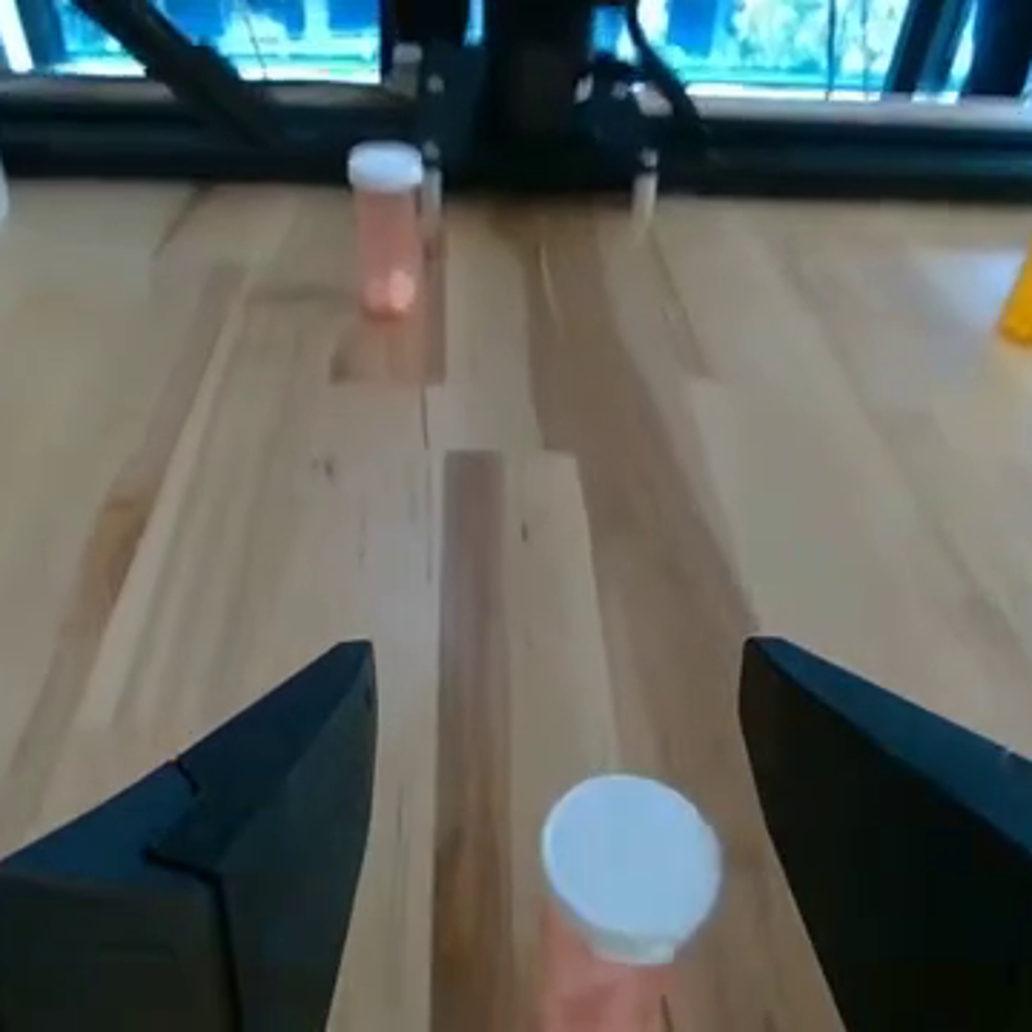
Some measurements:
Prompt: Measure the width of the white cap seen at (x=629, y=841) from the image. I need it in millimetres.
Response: 26

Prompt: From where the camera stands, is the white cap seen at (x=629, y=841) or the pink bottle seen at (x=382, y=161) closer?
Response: white cap

